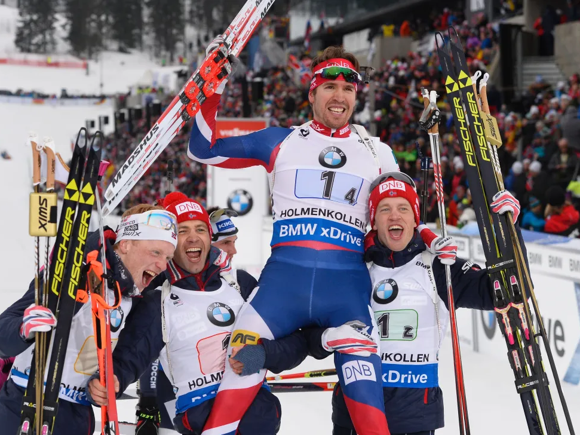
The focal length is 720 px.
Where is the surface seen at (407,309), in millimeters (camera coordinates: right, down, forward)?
(515, 404, 3173)

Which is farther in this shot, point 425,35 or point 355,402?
point 425,35

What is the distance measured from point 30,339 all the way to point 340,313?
131 cm

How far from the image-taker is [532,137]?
34.2 feet

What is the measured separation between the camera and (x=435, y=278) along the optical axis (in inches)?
130

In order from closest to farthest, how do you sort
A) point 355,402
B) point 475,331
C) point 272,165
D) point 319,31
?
point 355,402 < point 272,165 < point 475,331 < point 319,31

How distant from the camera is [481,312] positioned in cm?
686

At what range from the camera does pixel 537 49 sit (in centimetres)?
1471

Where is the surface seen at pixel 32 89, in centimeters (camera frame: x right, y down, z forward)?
(-1338, -666, 3736)

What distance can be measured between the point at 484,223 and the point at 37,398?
198 cm

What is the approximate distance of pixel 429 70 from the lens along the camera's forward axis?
1494 cm

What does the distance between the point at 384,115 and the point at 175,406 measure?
11423 millimetres

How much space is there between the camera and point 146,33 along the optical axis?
34677 millimetres

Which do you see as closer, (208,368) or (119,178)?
(208,368)

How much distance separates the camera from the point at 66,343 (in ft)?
8.46

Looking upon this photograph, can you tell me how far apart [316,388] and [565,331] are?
2.37 meters

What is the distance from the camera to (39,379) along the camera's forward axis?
8.44 feet

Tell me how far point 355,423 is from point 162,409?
3.09ft

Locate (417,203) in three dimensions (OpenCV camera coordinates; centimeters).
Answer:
(58, -6, 329)

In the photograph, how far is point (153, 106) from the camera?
23043mm

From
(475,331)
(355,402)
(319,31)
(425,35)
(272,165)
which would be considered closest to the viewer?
(355,402)

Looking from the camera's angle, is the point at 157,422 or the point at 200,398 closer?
the point at 200,398

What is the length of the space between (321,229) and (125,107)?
30539mm
